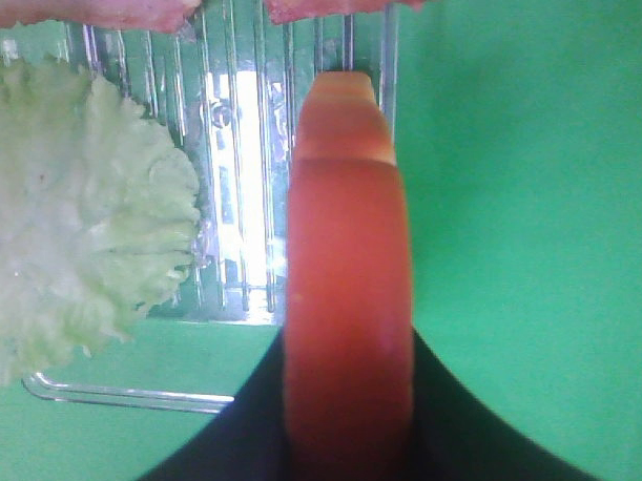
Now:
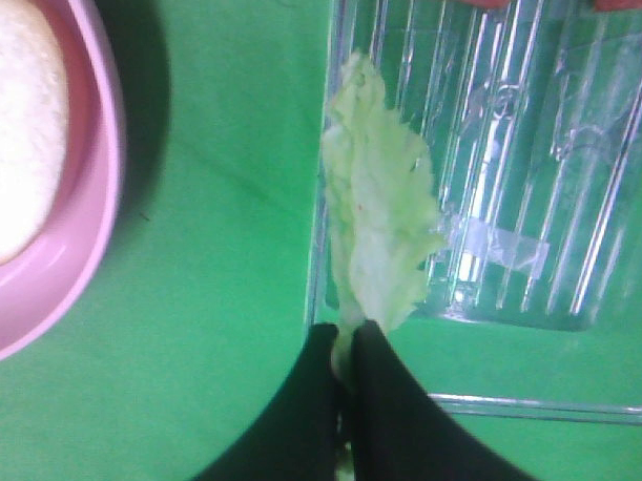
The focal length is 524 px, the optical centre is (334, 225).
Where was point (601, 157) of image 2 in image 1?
hidden
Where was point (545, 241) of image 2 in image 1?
hidden
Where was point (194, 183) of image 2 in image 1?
out of view
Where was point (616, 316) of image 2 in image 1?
hidden
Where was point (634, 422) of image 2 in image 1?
hidden
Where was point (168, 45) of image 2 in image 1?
out of view
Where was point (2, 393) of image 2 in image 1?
out of view
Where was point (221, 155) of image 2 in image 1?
out of view
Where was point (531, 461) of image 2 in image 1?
hidden
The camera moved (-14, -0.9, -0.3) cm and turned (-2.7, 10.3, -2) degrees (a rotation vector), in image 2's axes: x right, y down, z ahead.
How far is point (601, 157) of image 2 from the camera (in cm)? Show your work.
Match in image 1: hidden, so can't triangulate
Estimated depth: about 20.4 cm
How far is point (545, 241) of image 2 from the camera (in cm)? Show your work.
Match in image 1: hidden, so can't triangulate
Estimated depth: about 21.6 cm
